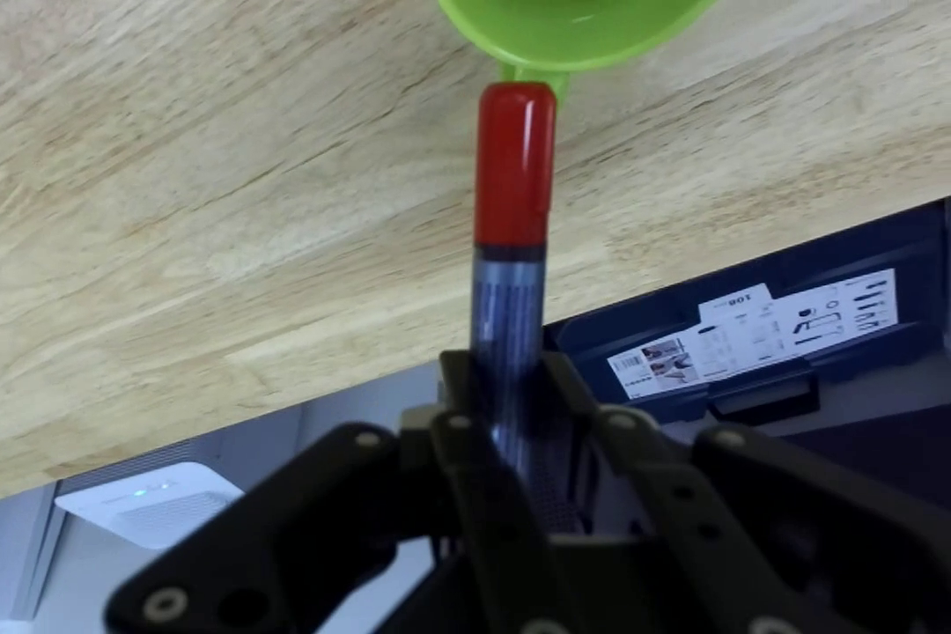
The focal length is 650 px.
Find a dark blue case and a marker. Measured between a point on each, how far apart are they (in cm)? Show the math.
Dark blue case: pixel (757, 329), depth ≈ 71.9 cm
Marker: pixel (510, 238), depth ≈ 15.0 cm
Offset in the image plane ≈ 38.2 cm
Depth offset = 71.9 - 15.0 = 56.9 cm
Straight-line distance = √(offset in the image plane² + depth offset²) = √(38.2² + 56.9²) = 68.5 cm
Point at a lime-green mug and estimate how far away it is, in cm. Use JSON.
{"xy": [582, 42], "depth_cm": 18.5}
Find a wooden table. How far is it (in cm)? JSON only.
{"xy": [175, 221], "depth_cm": 36.3}
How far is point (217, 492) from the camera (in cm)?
104.7
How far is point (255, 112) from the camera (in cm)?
30.9
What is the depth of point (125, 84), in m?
0.302
